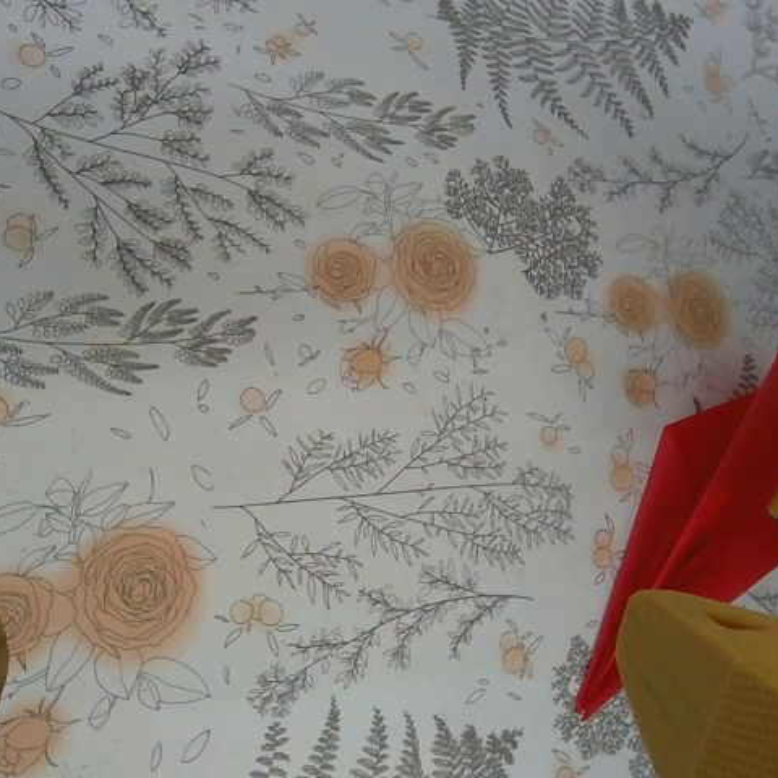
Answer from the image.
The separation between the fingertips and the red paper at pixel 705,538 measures 9.7 inches.
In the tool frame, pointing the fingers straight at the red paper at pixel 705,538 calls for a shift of 6.7 inches to the right and 4.0 inches down.
